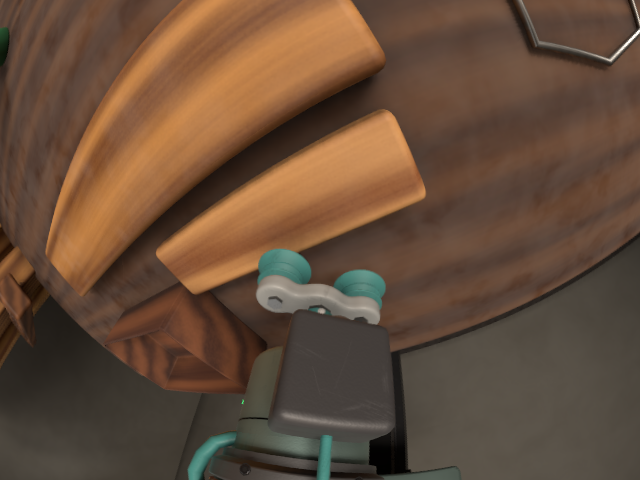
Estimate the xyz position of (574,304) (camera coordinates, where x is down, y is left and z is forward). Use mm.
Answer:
(449, -1771, 1070)

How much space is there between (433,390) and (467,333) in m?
0.476

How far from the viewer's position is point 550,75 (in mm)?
94

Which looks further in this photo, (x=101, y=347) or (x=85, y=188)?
(x=101, y=347)

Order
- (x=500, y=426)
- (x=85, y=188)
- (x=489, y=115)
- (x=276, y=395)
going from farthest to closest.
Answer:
1. (x=500, y=426)
2. (x=85, y=188)
3. (x=489, y=115)
4. (x=276, y=395)

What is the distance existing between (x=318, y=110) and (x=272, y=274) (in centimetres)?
10.0

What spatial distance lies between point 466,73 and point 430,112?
3.7cm

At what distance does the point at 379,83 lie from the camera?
0.125 m

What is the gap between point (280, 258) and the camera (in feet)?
0.464

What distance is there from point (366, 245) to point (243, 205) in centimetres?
9.6

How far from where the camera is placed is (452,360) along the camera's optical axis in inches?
55.98

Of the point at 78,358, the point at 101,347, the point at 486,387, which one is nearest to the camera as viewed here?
the point at 486,387

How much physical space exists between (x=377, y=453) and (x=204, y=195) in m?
0.775

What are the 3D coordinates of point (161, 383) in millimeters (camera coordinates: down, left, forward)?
(235, 260, 309)

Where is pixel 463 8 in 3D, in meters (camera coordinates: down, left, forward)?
(-0.137, -0.085, 0.086)

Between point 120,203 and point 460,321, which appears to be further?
point 460,321

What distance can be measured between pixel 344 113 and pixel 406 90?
0.041 metres

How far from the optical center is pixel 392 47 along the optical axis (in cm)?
11.1

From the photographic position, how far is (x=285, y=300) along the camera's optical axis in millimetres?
130

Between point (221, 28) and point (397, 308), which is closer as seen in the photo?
point (221, 28)

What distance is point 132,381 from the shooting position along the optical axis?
1634 mm

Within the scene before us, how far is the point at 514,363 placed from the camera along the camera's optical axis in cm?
112.7

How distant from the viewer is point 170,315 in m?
0.189
